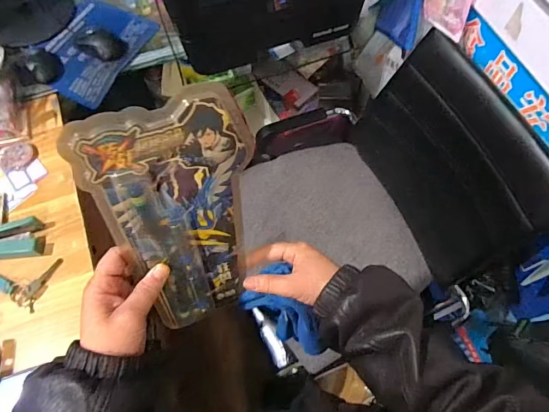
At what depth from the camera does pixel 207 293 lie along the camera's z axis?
45.3cm

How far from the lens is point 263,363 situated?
1304mm

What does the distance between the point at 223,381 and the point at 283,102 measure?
2.863ft

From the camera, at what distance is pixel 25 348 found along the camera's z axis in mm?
581

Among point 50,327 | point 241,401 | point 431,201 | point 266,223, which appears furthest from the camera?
point 241,401

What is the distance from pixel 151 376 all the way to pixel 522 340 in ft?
3.05

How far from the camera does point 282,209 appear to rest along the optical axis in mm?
1029

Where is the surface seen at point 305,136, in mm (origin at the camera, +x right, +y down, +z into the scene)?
(93, -209, 1207)

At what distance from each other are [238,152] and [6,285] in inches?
18.18

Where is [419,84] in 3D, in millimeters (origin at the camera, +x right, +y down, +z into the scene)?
(305, -254, 846)

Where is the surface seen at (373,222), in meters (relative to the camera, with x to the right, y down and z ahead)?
(0.254, 0.043, 1.030)

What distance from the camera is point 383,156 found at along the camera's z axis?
3.294 ft

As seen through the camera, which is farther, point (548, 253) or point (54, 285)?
point (548, 253)

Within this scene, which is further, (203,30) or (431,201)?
(431,201)

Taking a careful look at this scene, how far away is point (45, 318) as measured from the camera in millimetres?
603

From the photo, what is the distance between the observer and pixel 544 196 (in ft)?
2.28

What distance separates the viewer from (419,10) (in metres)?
0.79

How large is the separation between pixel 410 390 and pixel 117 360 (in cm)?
25.9

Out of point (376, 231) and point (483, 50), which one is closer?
point (483, 50)

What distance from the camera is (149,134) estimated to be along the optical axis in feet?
1.05

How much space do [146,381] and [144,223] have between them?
938mm

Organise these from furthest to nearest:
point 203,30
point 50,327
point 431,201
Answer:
1. point 431,201
2. point 203,30
3. point 50,327

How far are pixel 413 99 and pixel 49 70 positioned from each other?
73.7 centimetres
